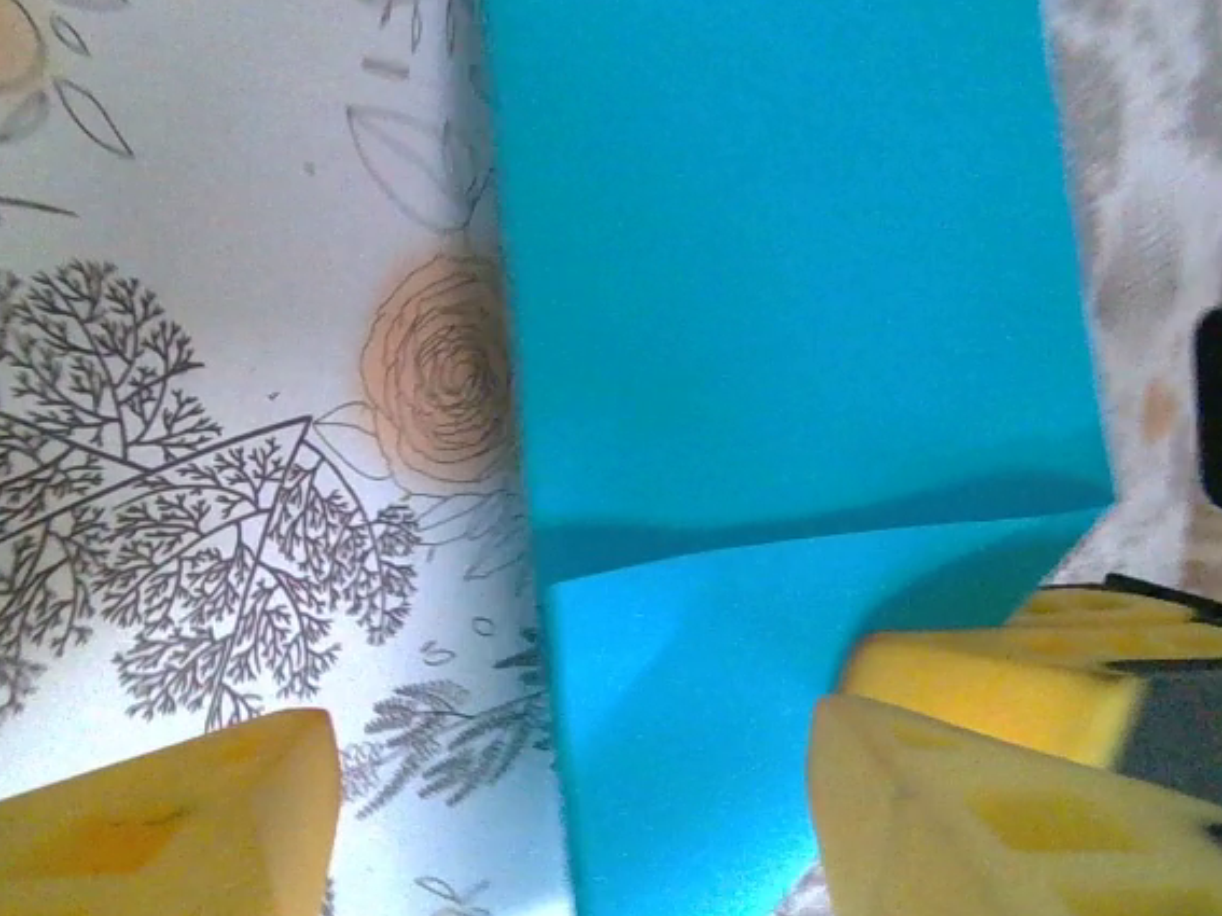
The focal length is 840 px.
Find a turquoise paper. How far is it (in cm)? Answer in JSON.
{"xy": [811, 414], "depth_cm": 13.2}
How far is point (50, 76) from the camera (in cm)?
9.8
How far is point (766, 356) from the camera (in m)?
0.132
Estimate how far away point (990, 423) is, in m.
0.135
